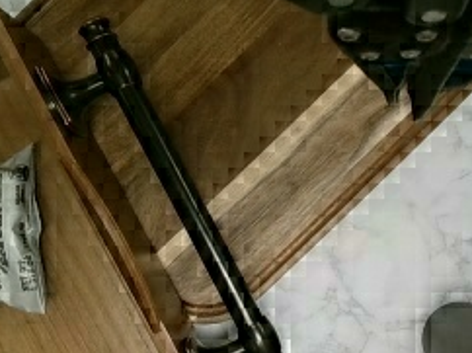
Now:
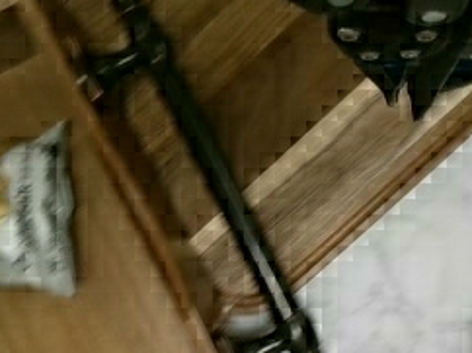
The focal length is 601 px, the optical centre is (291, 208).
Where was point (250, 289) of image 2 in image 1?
[214, 299]
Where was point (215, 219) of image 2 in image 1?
[179, 234]
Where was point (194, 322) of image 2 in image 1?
[164, 332]
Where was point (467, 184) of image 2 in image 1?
[409, 195]
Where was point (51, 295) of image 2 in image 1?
[22, 312]
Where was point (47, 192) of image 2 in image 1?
[18, 213]
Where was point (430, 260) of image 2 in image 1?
[378, 265]
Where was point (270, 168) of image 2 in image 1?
[229, 184]
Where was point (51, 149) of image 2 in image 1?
[21, 171]
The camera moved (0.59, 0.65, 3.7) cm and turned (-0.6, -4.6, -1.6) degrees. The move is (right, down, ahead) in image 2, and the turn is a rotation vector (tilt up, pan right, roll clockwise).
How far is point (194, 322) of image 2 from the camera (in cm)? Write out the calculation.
Same point in image 1: (164, 332)
Lens distortion: small
With the camera's turn undone = (164, 332) rotated by (0.6, 4.6, 1.6) degrees = (211, 321)
Shift in x = 211 - 194 = 17 px
Pixels from centre = 211 - 291 = -80 px
Depth = (focal length · move right - pixels from centre · move ahead) / shift = (601 · 0.59 - (-80) · 3.7) / 17 = (354.59 - (-296)) / 17 = 650.59 / 17 = 38.3 cm
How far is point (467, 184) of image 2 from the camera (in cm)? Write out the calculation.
Same point in image 1: (409, 195)
Lens distortion: small
With the camera's turn undone = (409, 195) rotated by (0.6, 4.6, 1.6) degrees = (460, 192)
Shift in y = 192 - 184 = 8 px, too small to triangulate
Estimated depth ≈ 49.5 cm
